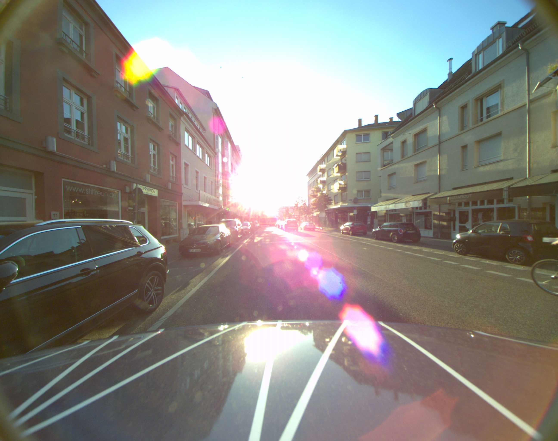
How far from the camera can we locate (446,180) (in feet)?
47.9

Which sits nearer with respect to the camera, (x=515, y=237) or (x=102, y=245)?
(x=102, y=245)

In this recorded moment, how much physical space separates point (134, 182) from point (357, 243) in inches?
544

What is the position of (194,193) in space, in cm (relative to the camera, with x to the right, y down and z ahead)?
(-774, -262, 1782)

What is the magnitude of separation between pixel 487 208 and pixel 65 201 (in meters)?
21.4

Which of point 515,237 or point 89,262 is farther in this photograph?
point 515,237

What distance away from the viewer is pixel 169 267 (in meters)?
7.82

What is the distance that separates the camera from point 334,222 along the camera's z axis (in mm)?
41249

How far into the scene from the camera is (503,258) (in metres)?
7.10

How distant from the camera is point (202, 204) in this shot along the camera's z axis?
16.0m

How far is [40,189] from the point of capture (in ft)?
19.0

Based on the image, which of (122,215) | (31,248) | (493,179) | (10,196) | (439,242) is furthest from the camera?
(439,242)

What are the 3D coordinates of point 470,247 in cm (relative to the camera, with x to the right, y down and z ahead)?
(799, 103, 821)

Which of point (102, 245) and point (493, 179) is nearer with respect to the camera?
point (102, 245)

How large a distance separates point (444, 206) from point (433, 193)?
1.53 metres

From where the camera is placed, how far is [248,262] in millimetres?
8029

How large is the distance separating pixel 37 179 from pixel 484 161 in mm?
21026

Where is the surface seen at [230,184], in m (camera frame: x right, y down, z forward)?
(-8.74, -6.72, 34.15)

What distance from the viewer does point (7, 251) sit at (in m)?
1.81

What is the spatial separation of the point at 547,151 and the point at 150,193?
786 inches

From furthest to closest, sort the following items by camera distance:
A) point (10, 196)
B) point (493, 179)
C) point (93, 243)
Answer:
point (493, 179)
point (10, 196)
point (93, 243)

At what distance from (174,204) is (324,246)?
38.3 feet

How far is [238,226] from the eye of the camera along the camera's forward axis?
15893 mm
